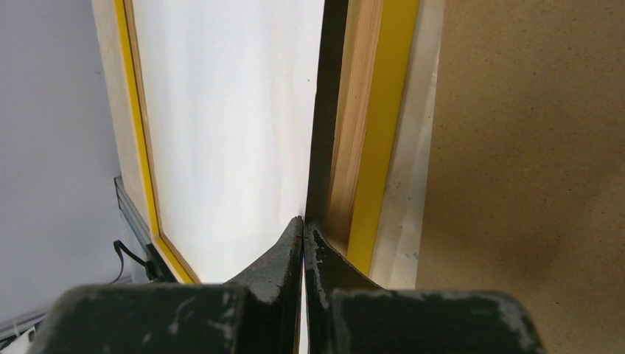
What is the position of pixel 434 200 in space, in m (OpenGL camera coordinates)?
(0.045, -0.008, -0.119)

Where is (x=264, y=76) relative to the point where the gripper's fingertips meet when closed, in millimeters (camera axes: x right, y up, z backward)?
(-23, 78, -28)

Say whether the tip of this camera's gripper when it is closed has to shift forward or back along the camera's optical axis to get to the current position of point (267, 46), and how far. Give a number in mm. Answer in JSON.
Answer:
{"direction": "forward", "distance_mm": 21}

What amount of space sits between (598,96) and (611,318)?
2.41 inches

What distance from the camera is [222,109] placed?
0.738 feet

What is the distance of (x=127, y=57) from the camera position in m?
0.358

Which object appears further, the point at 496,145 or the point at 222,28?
the point at 222,28

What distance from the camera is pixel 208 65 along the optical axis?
228 millimetres

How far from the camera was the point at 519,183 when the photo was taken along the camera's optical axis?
0.097 meters

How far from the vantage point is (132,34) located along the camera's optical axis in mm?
340

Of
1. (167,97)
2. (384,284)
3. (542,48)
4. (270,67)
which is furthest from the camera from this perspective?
(167,97)

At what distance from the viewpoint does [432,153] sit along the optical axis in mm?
116

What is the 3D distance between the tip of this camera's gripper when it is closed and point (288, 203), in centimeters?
3.7

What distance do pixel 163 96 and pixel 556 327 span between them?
0.334m

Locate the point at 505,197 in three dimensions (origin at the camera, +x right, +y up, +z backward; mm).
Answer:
(61, -6, -101)

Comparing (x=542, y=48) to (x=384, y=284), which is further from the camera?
(x=384, y=284)

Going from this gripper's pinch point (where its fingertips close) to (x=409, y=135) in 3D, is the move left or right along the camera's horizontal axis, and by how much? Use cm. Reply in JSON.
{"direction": "right", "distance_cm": 4.1}

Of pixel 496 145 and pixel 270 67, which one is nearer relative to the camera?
pixel 496 145

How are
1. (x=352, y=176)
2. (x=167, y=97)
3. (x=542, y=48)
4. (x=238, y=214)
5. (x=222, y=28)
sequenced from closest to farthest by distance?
(x=542, y=48) < (x=352, y=176) < (x=222, y=28) < (x=238, y=214) < (x=167, y=97)

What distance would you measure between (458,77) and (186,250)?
34.5 cm

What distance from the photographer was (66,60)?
0.509m

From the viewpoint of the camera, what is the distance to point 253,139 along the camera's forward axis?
20.1 centimetres

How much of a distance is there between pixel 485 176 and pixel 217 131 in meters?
0.189

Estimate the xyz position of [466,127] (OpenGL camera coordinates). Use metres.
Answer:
(0.051, 0.017, -0.105)

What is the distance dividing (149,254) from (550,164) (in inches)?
21.71

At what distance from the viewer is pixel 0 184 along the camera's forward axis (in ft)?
1.726

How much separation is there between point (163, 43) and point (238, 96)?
0.136 meters
